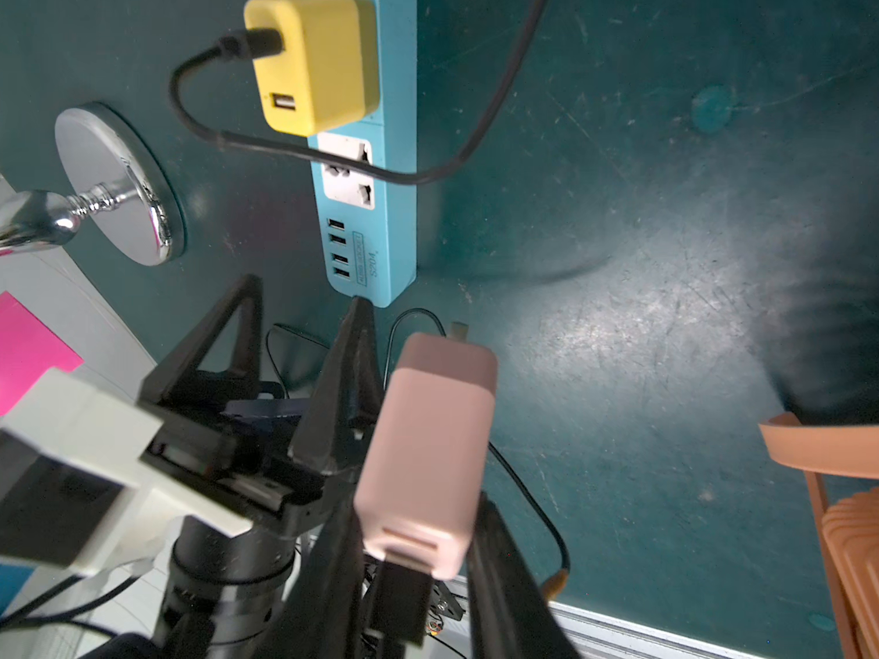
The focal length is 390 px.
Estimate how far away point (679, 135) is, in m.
0.151
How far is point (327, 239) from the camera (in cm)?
22.1
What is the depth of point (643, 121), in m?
0.155
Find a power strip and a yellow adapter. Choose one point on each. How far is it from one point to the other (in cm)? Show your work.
Power strip: pixel (368, 210), depth ≈ 19.8 cm
Yellow adapter: pixel (318, 81), depth ≈ 14.0 cm
Offset in the image plane ≈ 3.3 cm
Depth offset = 19.8 - 14.0 = 5.8 cm
Total distance = sqrt(offset in the image plane^2 + depth offset^2) = sqrt(3.3^2 + 5.8^2) = 6.7 cm
